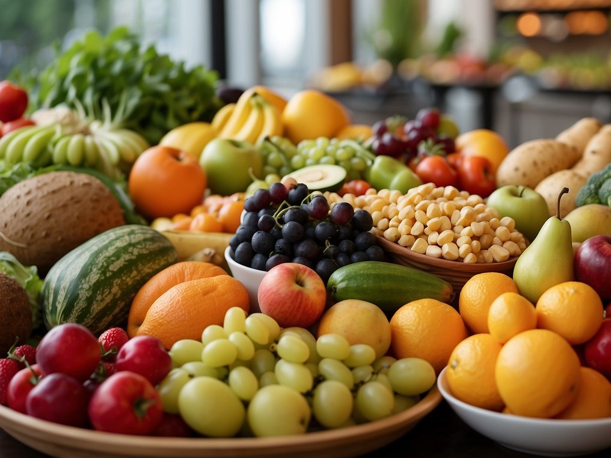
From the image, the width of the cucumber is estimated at 4.6 cm.
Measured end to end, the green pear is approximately 10.8 cm.
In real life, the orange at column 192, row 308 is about 10.9 cm long.
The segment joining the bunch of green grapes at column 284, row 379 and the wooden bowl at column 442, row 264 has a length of 23.8 cm.
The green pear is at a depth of 99.3 cm.
